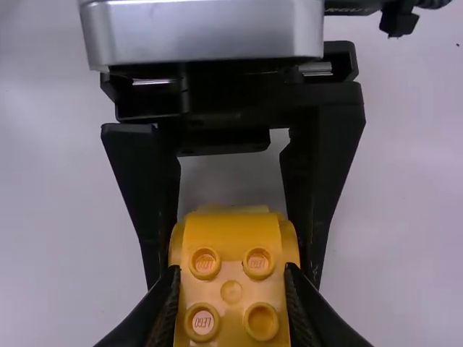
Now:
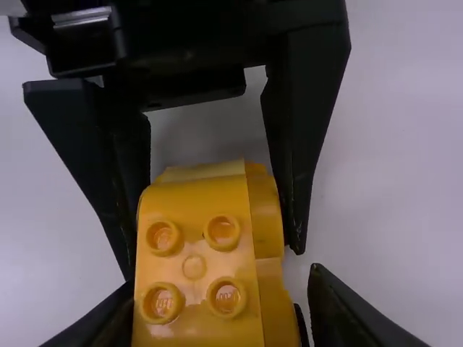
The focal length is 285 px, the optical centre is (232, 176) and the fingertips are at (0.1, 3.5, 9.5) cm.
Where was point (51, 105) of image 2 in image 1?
[123, 143]
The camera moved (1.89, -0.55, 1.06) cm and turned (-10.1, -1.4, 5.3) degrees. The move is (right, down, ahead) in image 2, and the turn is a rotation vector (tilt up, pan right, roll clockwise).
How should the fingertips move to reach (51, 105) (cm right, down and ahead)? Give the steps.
Same point in image 1: (123, 143)
Lens distortion: small
With the camera's turn undone = (123, 143) rotated by (10.1, 1.4, -5.3) degrees = (122, 101)
Parallax in x = 122 − 51 = 71 px
Pixels from centre = 122 − 232 = -110 px
Depth = (focal length × move right − pixels from centre × move ahead) / parallax = (285 × 1.89 − (-110) × 1.06) / 71 = (538.65 − (-116.6)) / 71 = 655.25 / 71 = 9.2 cm
Right of the camera ≈ -6.0 cm
Down from the camera ≈ -2.4 cm
Offset = (right, down, depth) − fingertips = (-6.0, -2.4, 9.2) − (0.1, 3.5, 9.5) = (-6.1, -5.9, -0.3) cm
Between the fingers? no
